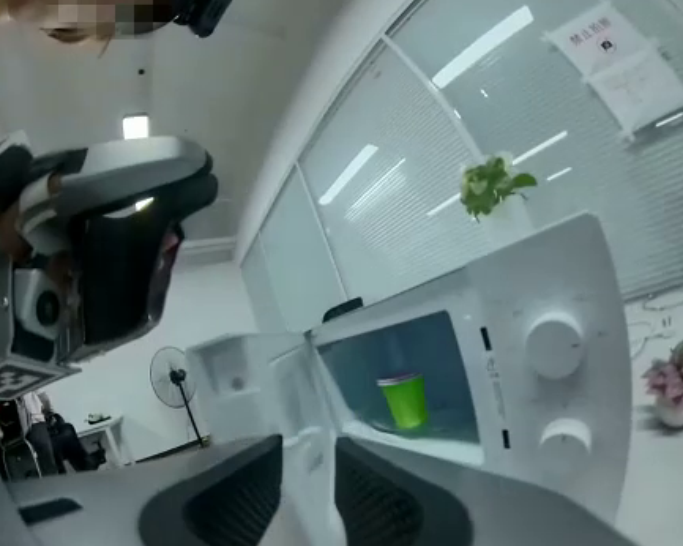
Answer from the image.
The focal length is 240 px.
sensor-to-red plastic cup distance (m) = No red plastic cup in this image.
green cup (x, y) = 403,401
